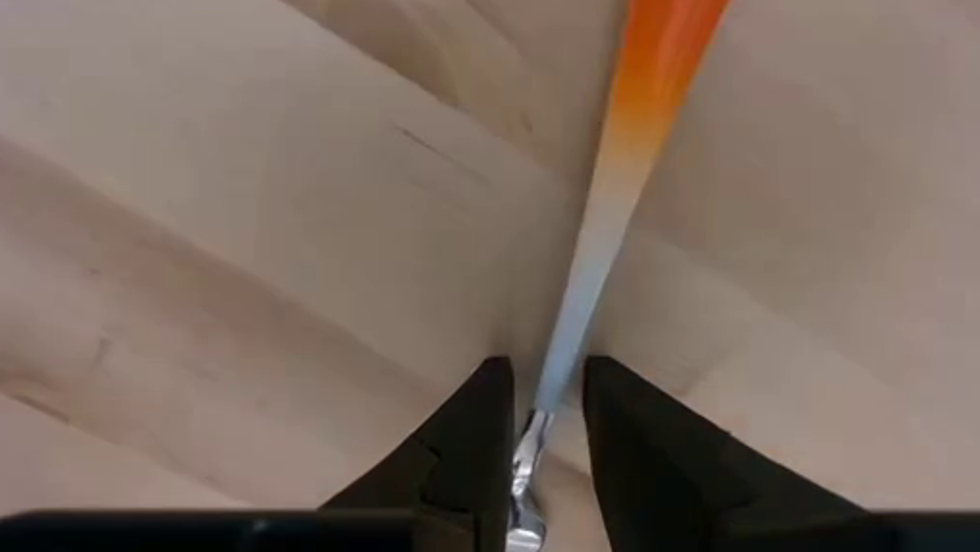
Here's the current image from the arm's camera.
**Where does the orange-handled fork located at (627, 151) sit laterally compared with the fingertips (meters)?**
0.007 m to the right

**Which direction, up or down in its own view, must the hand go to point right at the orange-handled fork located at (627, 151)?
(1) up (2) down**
1

